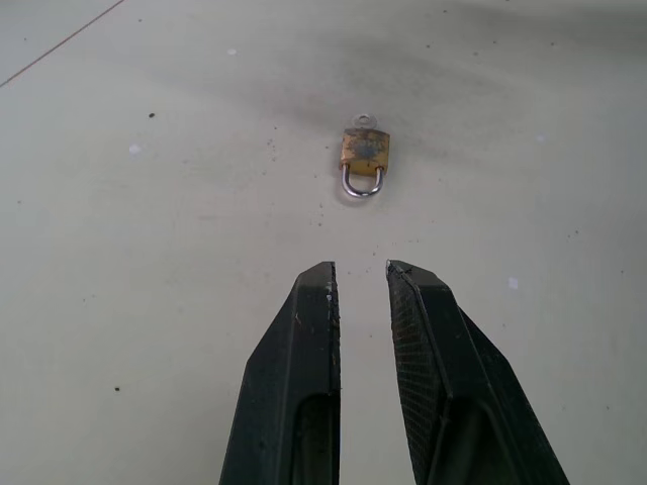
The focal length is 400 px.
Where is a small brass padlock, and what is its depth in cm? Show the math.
Pixel: (365, 146)
Endpoints: (340, 160), (387, 164)
Size in the image = sqrt((387 - 340)^2 + (164 - 160)^2) = 47 px
Real size ≈ 2.2 cm
Distance from the camera = focal length * real size / size in the image = 400 * 2.2 / 47 = 18.7 cm
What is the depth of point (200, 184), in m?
0.188
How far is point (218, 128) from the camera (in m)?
0.207
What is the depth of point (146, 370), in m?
0.140
